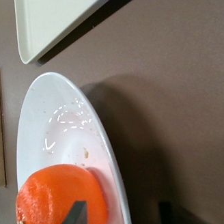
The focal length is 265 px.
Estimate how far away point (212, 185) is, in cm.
13.4
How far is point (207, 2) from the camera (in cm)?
13.1
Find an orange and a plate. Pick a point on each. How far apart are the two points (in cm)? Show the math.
Orange: pixel (52, 201), depth: about 17.4 cm
Plate: pixel (56, 126), depth: about 25.2 cm
Difference across the image: about 5.3 cm
Depth difference = 25.2 - 17.4 = 7.8 cm
Total distance = sqrt(difference across the image^2 + depth difference^2) = sqrt(5.3^2 + 7.8^2) = 9.4 cm
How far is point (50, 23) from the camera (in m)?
0.281
